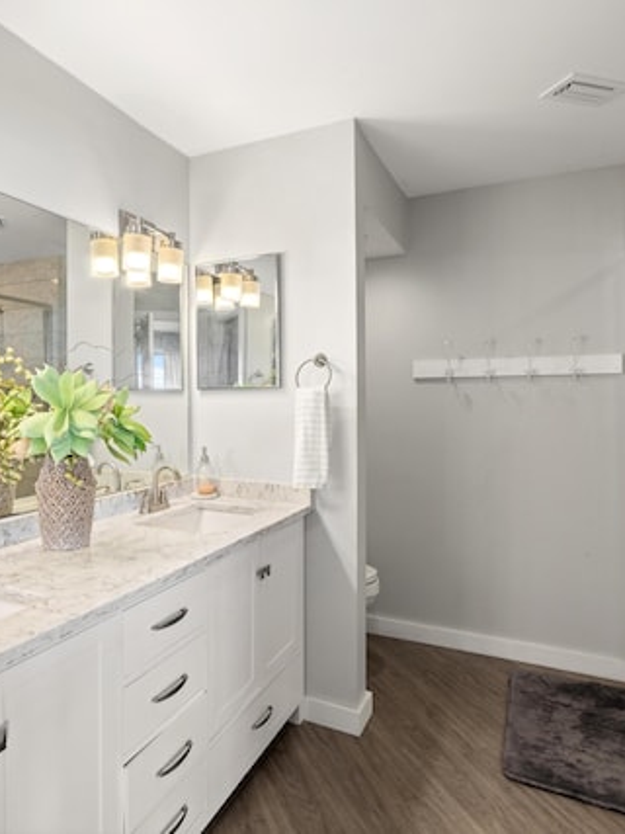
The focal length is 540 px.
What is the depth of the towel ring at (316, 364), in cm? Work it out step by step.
Endpoints: (294, 372), (333, 372)
Physical span ≈ 16.6 cm
Span in pixels = 333 - 294 = 39 px
Depth = focal length * physical span / span in pixels = 540 * 16.6 / 39 = 229.8 cm
